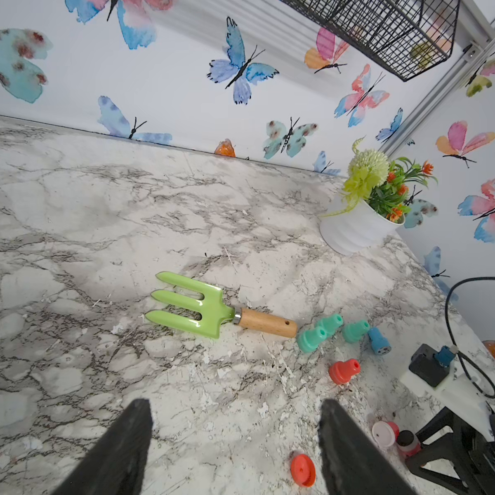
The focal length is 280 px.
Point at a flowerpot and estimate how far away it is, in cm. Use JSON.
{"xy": [356, 229], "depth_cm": 51.3}
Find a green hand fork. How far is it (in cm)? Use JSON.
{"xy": [215, 312], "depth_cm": 34.8}
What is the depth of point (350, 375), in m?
0.365
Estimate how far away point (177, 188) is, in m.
0.458
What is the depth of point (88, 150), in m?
0.417
